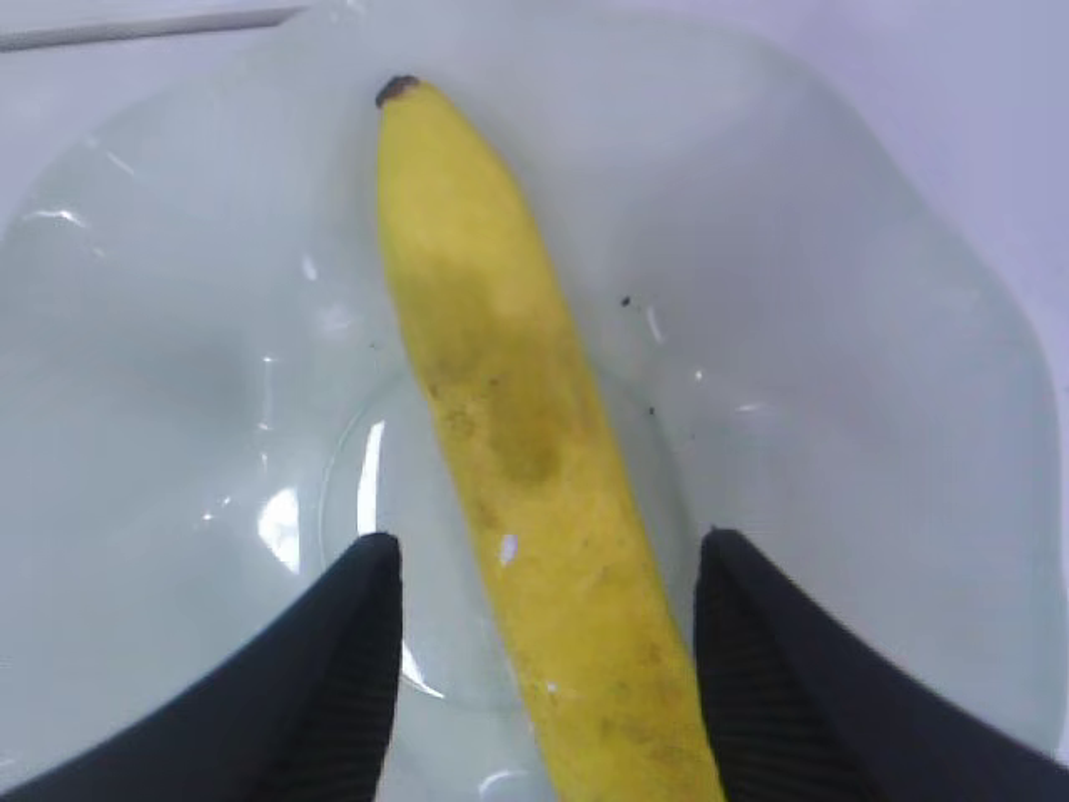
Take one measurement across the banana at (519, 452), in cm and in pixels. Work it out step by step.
Real size ≈ 3.4 cm
Edge pixels: (452, 475), (608, 422)
Size in the image = √((608 − 452)² + (475 − 422)²) = 165 px
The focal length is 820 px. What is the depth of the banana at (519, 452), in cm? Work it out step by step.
Depth = focal length × real size ÷ size in the image = 820 × 3.4 ÷ 165 = 16.9 cm
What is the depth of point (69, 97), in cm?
19.8
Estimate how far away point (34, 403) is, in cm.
15.1
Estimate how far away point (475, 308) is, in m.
0.154
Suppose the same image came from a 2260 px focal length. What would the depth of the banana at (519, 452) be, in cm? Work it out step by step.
Depth = focal length × real size ÷ size in the image = 2260 × 3.4 ÷ 165 = 46.6 cm
